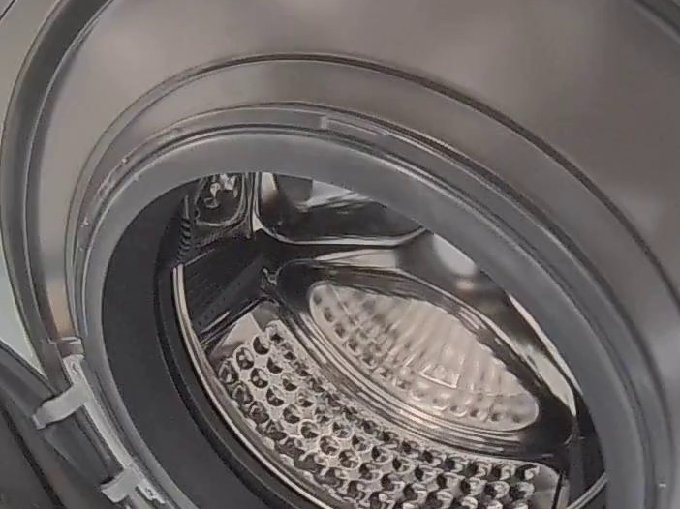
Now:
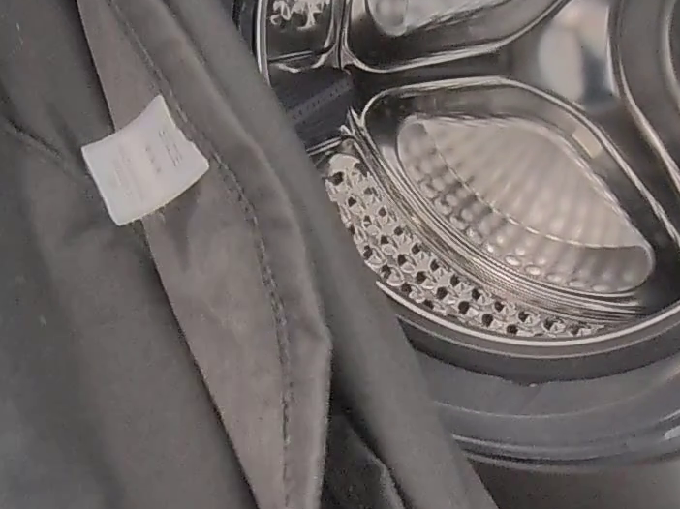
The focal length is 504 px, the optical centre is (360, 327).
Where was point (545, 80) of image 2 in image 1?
[442, 267]
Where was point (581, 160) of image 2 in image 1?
[475, 336]
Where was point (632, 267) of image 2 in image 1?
[521, 409]
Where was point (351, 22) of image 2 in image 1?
[261, 196]
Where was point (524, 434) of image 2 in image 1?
out of view
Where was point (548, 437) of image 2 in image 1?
out of view
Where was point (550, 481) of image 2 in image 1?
out of view
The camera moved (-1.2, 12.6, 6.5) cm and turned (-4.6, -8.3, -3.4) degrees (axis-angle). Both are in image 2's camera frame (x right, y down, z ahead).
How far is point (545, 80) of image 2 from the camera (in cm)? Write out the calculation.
In image 1: (442, 267)
Lens distortion: too large to triangulate
Depth by eye ≈ 39.6 cm
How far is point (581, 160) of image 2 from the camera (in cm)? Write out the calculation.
In image 1: (475, 336)
Lens distortion: too large to triangulate
Depth by eye ≈ 42.2 cm
